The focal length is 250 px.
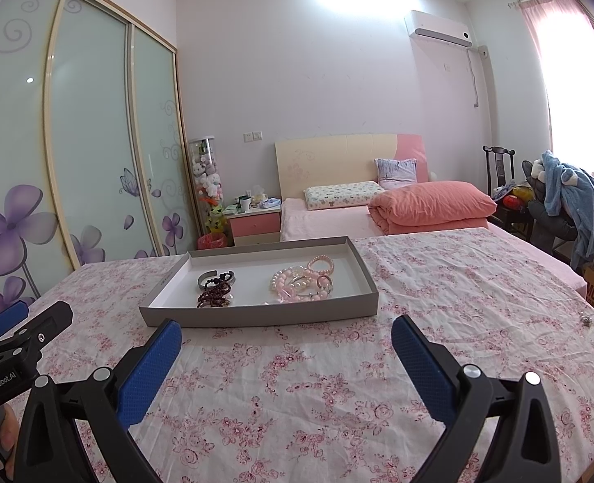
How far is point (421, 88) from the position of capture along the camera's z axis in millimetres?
2048

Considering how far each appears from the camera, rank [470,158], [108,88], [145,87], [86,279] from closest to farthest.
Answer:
[86,279] < [108,88] < [145,87] < [470,158]

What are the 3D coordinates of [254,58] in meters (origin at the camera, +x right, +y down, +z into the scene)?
(-0.381, -1.754, 1.934)

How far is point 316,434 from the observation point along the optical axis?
159mm

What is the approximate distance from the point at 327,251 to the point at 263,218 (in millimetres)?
1679

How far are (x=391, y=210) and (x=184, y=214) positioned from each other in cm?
177.9

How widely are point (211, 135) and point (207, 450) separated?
233.8 centimetres

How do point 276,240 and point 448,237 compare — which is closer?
point 448,237

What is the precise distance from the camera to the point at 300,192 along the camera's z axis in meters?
2.310

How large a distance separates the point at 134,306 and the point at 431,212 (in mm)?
1282

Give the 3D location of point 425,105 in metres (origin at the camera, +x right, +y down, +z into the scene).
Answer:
(1.341, -1.406, 2.111)

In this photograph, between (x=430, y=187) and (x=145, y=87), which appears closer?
(x=430, y=187)

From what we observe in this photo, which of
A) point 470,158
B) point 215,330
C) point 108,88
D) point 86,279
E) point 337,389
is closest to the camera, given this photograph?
point 337,389

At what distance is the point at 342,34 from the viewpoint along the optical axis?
1856 millimetres

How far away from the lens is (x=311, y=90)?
2072 mm

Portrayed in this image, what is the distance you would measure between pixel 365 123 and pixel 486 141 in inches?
63.14

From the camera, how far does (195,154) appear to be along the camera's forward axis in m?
2.089

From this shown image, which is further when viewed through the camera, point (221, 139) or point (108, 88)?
point (221, 139)

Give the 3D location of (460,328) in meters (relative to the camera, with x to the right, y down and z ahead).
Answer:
(0.196, 0.102, 0.243)

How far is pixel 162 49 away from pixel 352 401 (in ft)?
8.831

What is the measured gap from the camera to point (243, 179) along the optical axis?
92.15 inches

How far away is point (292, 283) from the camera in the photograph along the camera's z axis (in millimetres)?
387

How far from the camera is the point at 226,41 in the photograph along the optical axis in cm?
184.5
